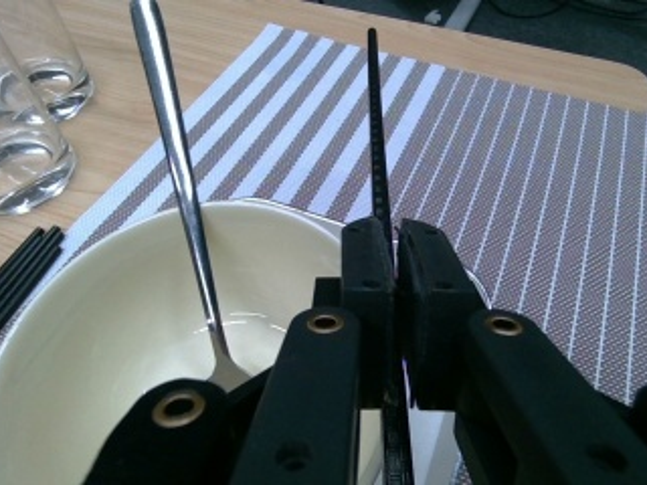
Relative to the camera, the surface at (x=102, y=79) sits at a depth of 13.2 inches.
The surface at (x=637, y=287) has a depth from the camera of 8.1 inches.
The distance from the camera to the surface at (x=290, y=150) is 10.9 inches.
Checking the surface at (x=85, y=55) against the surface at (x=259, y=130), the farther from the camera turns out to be the surface at (x=85, y=55).
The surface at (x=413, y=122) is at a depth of 11.3 inches.
